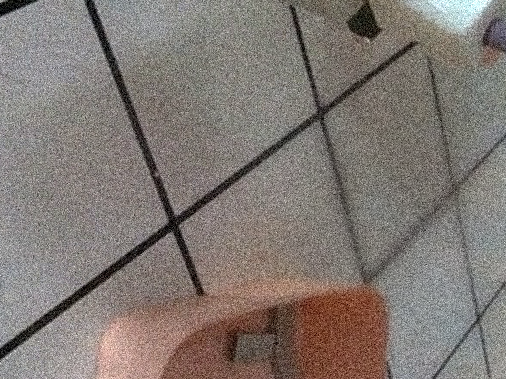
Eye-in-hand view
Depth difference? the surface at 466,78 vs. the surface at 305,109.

10.7 centimetres

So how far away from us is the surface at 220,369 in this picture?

29.4 centimetres

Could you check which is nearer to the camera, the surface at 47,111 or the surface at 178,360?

the surface at 47,111

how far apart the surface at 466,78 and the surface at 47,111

28.7 centimetres

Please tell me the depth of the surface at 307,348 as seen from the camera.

32.8 centimetres

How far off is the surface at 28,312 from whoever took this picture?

22.7 centimetres

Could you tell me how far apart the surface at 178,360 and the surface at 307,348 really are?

7.7 centimetres

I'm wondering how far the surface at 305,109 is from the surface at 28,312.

15.8 centimetres

